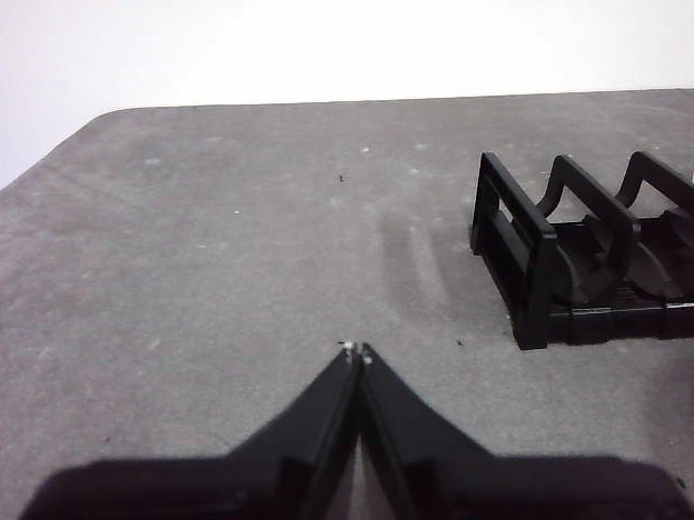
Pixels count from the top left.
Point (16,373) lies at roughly 11.6 inches from the camera.
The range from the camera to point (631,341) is 11.9 inches.
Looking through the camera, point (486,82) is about 29.2 inches away.
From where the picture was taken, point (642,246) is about 13.7 inches away.
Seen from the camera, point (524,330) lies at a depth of 11.6 inches.
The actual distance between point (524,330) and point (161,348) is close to 8.5 inches.
